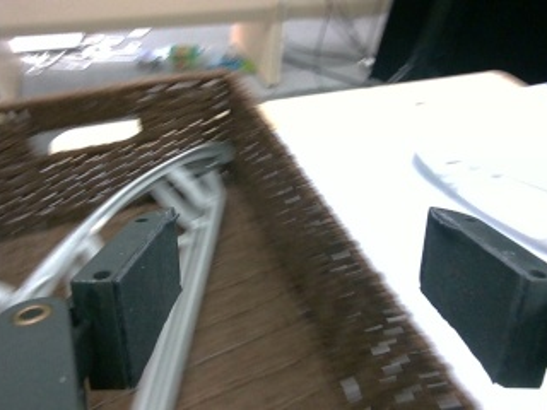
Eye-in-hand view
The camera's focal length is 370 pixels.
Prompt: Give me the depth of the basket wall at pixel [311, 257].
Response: 10 inches.

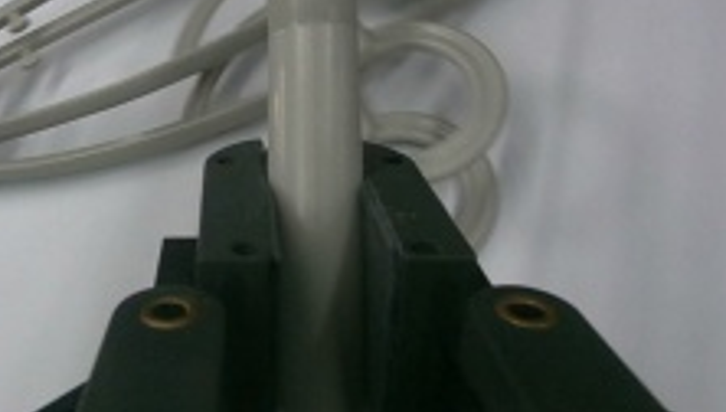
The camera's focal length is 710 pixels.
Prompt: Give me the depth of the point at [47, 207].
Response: 11 inches.

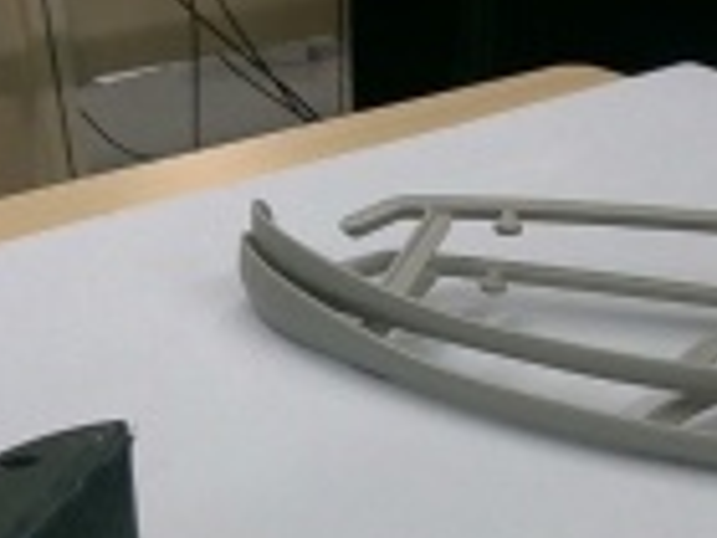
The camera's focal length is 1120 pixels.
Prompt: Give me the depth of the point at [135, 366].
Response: 15 inches.

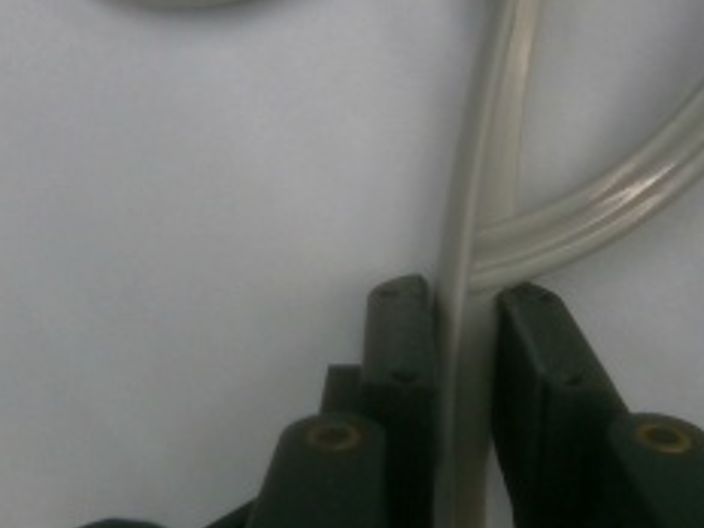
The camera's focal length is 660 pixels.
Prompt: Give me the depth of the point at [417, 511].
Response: 3 inches.

